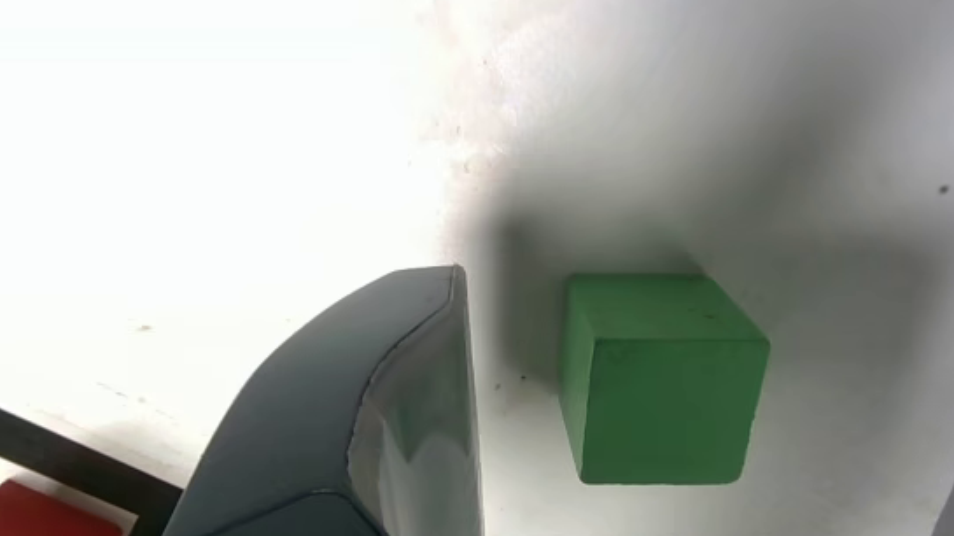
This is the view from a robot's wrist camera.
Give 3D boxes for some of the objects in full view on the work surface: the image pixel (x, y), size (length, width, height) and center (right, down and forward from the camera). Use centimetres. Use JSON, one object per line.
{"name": "green cube", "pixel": [662, 375], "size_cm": [4.2, 4.1, 4.0], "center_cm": [4.3, 2.7, 17.6]}

